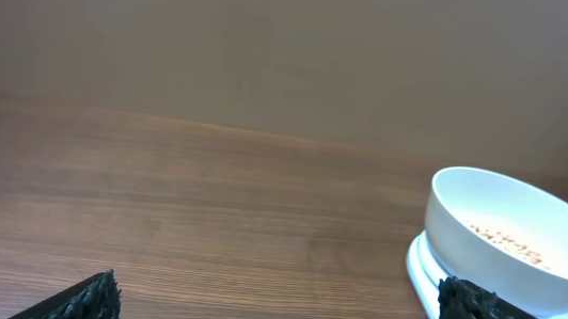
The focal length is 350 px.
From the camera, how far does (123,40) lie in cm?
54.3

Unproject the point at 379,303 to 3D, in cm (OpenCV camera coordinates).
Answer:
(9.1, 13.7, 32.2)

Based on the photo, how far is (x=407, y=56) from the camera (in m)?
0.577

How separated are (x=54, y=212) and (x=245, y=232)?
0.192 metres

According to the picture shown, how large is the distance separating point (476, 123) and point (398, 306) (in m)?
0.456

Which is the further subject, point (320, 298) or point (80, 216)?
point (80, 216)

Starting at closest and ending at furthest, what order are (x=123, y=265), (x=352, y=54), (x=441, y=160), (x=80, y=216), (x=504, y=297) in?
(x=504, y=297)
(x=123, y=265)
(x=80, y=216)
(x=352, y=54)
(x=441, y=160)

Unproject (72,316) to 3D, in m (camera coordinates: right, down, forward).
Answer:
(-0.047, 0.034, 0.075)

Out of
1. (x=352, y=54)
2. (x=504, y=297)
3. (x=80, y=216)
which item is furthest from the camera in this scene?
(x=352, y=54)

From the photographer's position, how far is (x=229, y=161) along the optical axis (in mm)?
508

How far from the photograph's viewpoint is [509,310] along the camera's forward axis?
0.236 ft

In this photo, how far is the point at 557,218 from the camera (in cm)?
35.2

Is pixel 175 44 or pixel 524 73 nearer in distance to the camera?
pixel 175 44

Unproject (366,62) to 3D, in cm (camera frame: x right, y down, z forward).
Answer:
(13.7, -16.1, 57.9)

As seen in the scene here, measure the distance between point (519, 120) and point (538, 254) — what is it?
1.234 ft

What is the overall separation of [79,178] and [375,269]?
13.83 inches

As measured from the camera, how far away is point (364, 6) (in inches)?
21.21

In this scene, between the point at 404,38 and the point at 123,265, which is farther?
the point at 404,38

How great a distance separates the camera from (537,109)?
2.082 feet

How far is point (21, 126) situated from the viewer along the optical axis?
0.485 meters

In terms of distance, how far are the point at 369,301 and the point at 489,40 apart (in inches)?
19.32

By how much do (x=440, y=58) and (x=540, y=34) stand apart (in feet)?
0.553

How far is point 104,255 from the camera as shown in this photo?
31.0 centimetres
